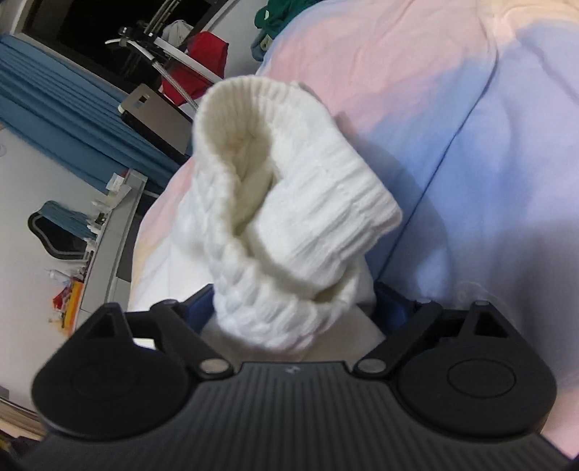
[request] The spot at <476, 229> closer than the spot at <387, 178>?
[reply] Yes.
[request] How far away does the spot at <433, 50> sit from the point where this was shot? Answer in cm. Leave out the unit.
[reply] 21.2
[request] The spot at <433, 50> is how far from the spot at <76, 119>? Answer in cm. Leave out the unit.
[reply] 218.5
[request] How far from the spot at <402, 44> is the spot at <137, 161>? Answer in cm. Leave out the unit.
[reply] 202.0
